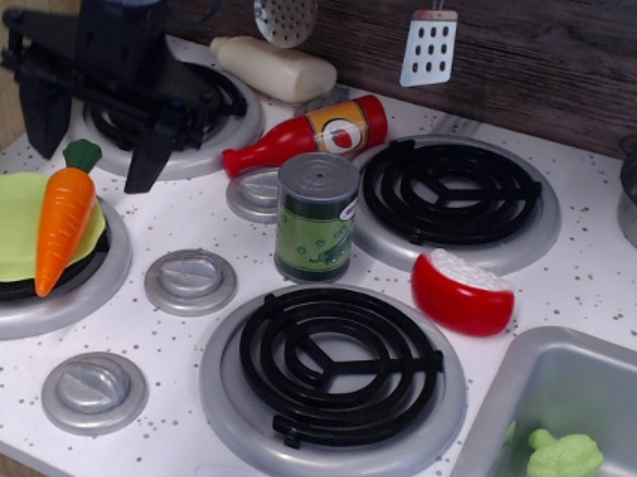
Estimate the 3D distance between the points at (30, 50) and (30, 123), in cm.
3.7
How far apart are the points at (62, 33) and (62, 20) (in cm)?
0.9
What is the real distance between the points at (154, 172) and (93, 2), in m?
0.094
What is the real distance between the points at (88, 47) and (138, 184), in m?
0.077
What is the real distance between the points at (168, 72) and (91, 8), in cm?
4.8
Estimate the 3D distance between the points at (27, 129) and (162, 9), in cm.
9.0
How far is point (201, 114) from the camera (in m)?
0.417
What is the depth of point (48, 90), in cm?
42.1
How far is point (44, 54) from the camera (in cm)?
41.6
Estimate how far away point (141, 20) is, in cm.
37.6
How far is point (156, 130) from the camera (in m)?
0.416
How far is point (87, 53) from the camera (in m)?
0.397
